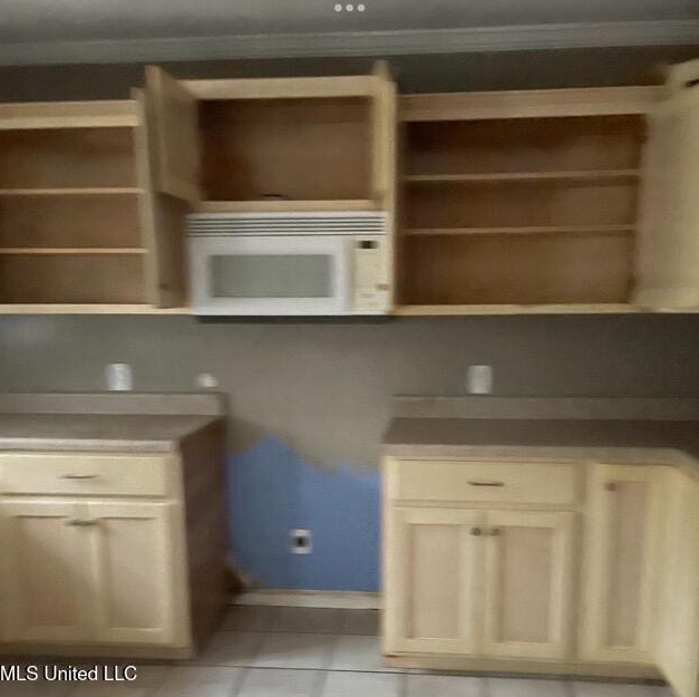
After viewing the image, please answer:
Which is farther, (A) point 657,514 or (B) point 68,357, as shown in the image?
(B) point 68,357

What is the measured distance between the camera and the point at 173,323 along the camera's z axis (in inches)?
105

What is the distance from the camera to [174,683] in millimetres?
2261

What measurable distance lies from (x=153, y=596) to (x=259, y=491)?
0.61 meters

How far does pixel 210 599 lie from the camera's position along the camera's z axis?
2.55 m

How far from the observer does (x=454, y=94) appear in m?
2.24

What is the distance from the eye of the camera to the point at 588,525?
2.14 m

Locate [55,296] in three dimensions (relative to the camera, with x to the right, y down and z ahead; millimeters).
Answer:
(-1238, -220, 2650)

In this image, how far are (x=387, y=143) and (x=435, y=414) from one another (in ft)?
3.59

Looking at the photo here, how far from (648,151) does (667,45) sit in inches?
16.6

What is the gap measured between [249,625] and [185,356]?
1.15 m

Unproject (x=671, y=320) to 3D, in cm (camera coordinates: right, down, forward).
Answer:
(127, -11, 248)

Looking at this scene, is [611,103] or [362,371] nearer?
[611,103]

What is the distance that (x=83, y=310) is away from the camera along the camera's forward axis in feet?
7.89

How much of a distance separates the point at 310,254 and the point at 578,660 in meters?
1.72

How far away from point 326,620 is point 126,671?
79 centimetres

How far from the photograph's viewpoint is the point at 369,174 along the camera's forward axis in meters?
2.48

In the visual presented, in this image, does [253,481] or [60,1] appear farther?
[253,481]

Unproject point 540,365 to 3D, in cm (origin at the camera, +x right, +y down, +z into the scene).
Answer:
(77, 7, 255)

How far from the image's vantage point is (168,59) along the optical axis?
8.23ft

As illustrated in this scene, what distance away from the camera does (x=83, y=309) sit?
2403mm
